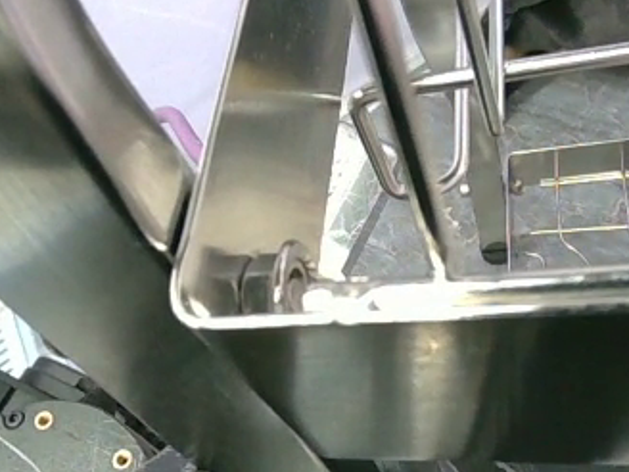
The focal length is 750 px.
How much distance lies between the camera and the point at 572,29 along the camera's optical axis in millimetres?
510

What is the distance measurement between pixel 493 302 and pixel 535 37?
18.98 inches

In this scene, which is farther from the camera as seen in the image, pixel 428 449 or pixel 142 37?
pixel 142 37

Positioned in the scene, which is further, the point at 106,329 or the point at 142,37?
the point at 142,37

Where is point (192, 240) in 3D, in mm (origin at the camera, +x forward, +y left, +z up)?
(79, 13, -1)

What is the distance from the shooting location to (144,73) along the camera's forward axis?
581mm

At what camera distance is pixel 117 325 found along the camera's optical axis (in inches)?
3.25

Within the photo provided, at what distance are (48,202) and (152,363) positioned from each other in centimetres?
2.5

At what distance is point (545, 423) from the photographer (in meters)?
0.083

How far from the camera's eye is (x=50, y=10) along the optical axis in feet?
0.210

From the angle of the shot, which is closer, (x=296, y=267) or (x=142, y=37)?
(x=296, y=267)

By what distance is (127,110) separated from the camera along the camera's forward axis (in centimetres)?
7.4

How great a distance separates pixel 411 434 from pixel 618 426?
2.4 cm

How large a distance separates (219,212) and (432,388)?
31 millimetres

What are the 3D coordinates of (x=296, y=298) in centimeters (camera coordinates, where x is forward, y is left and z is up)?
(8.3, 0.2, -0.7)

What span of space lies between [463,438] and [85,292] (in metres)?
0.047

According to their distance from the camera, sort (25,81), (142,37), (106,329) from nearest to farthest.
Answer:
(25,81) → (106,329) → (142,37)

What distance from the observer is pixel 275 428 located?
0.093 meters

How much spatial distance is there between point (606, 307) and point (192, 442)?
56mm

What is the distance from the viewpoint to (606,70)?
1.759ft

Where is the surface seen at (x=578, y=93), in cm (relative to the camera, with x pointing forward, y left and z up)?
(53.4, -18.5, 9.9)

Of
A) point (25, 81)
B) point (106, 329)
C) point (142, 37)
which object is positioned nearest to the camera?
point (25, 81)

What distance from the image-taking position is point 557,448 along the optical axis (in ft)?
0.286
